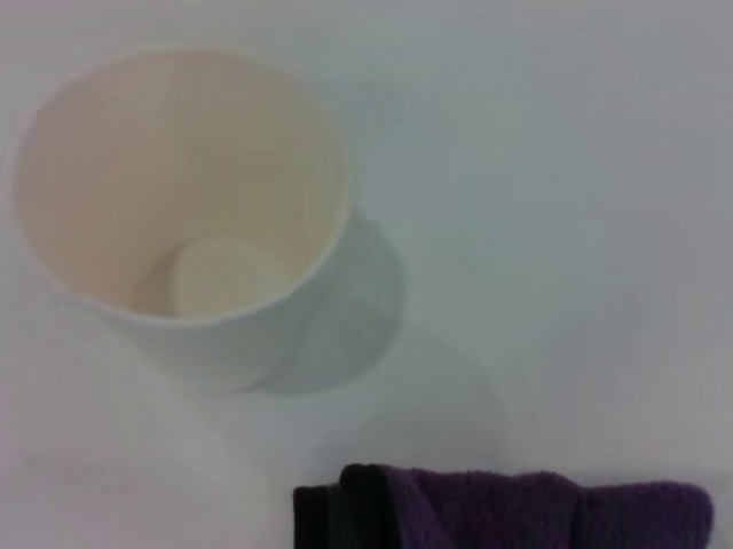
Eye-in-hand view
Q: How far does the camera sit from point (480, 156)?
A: 11.5 inches
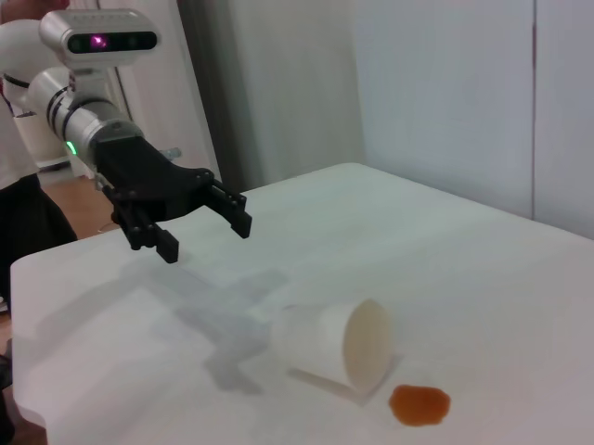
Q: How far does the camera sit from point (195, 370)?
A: 20.8 inches
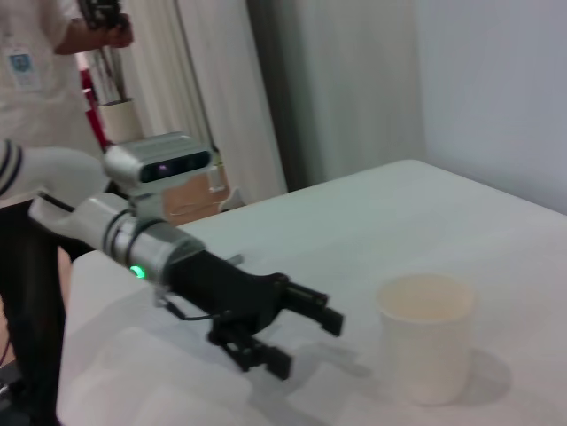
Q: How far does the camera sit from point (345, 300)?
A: 23.4 inches
